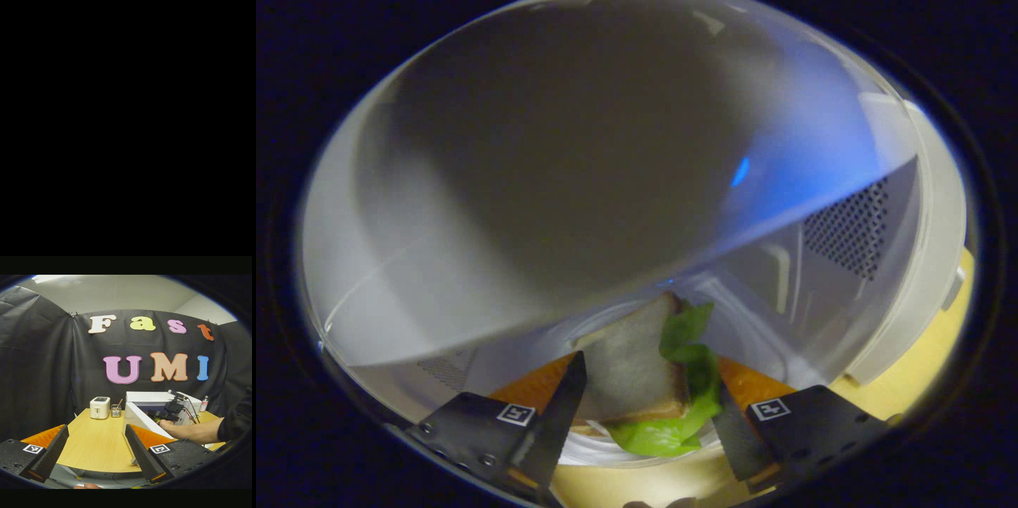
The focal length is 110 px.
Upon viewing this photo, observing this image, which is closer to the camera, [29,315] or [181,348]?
[29,315]

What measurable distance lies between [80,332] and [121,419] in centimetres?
93.5

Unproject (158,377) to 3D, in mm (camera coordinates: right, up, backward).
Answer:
(279, 48, -905)

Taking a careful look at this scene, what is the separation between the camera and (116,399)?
0.948 m

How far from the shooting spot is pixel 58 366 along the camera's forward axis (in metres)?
0.765

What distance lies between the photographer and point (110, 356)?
90.9cm

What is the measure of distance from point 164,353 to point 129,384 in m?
0.431

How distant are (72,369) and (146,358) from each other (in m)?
0.660

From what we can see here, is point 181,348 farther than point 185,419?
Yes

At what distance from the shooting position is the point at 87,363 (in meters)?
0.924

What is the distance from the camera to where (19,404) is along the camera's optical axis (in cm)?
41.0

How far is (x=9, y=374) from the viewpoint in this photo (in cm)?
34.9

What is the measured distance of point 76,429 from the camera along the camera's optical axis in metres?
0.581

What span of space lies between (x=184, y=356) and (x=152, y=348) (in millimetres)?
306

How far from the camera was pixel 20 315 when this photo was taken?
32.7 cm

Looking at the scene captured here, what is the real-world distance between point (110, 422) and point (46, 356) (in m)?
0.708

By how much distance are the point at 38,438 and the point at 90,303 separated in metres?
1.453

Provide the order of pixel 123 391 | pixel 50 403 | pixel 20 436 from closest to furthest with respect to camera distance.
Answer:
pixel 20 436 < pixel 50 403 < pixel 123 391

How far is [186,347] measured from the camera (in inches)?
33.51

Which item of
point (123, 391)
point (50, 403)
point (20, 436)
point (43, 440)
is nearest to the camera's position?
point (43, 440)

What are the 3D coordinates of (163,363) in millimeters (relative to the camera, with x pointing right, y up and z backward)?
(321, 171, -890)

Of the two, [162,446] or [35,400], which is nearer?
[162,446]

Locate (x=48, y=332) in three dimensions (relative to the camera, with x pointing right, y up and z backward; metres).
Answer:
(-0.548, 0.441, -0.607)
